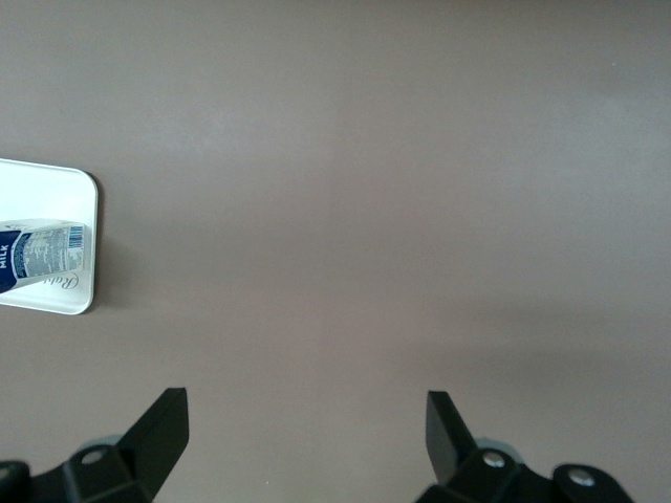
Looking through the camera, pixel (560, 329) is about 0.574 m away.
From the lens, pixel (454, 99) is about 0.541 m away.
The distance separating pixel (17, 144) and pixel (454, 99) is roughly 0.630 m.
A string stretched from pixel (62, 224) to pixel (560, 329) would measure 0.721 m.
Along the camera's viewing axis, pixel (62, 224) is 0.566 m out.
